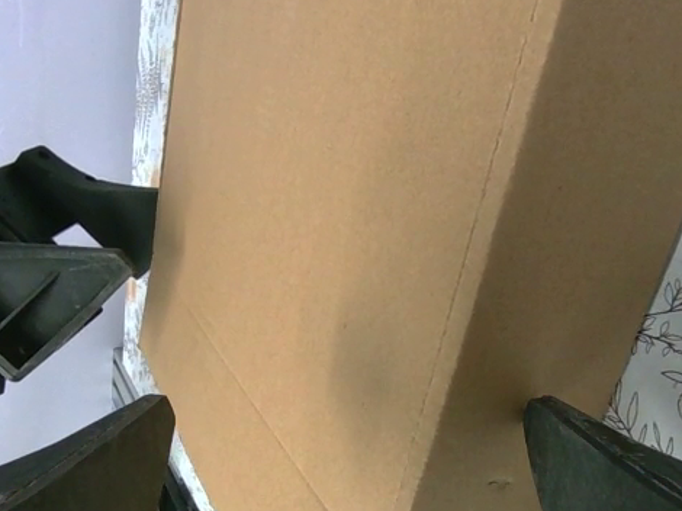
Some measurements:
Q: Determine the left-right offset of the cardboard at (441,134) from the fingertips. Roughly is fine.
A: About 2 centimetres to the right, I think.
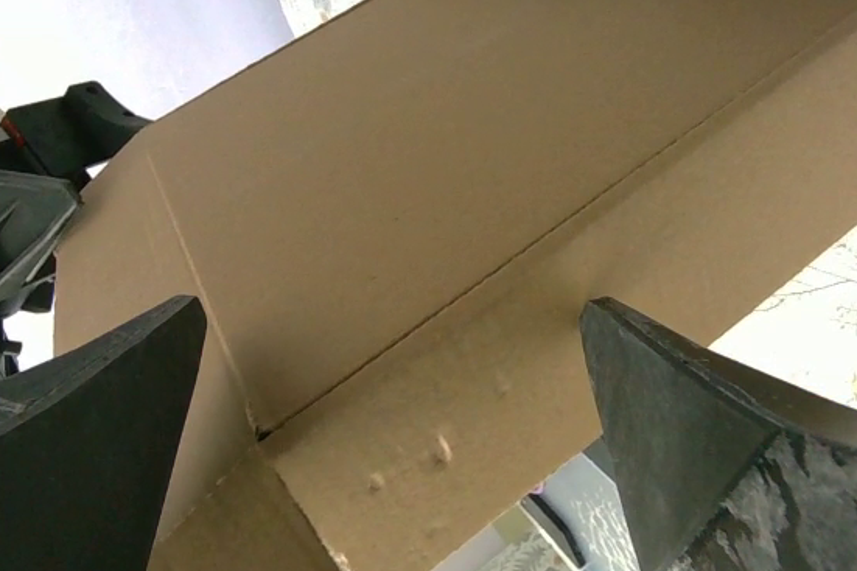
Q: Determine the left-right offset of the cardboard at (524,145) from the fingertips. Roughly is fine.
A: About 3 centimetres to the right, I think.
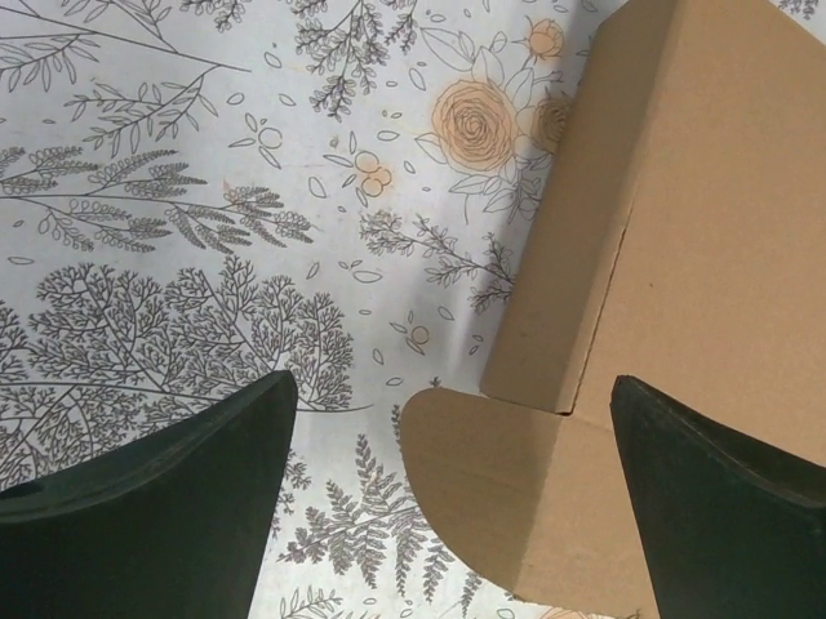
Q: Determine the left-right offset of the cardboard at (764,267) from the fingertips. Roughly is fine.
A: About 12 centimetres to the right, I think.
